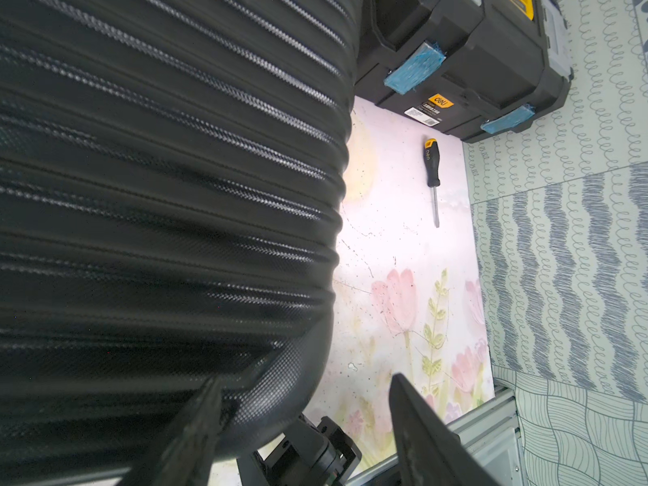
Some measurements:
Relative to the camera, the spot at (x=541, y=96) sits at a depth of 18.7 inches.
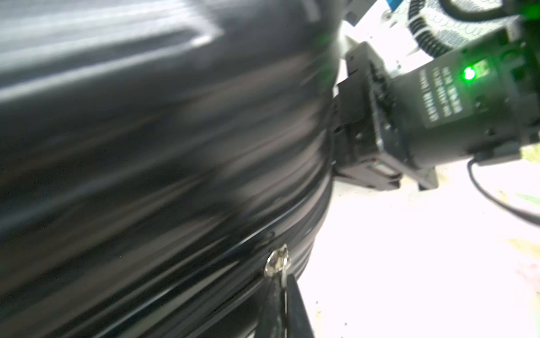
Relative to the camera, the spot at (x=487, y=294) sits at a depth of 7.2 inches.
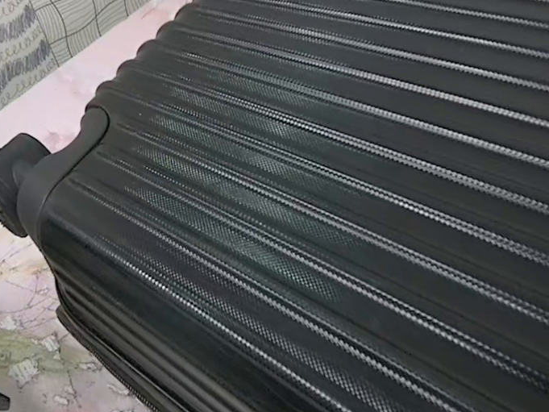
Relative to the camera, the spot at (x=240, y=29) sits at a depth of 11.8 inches.
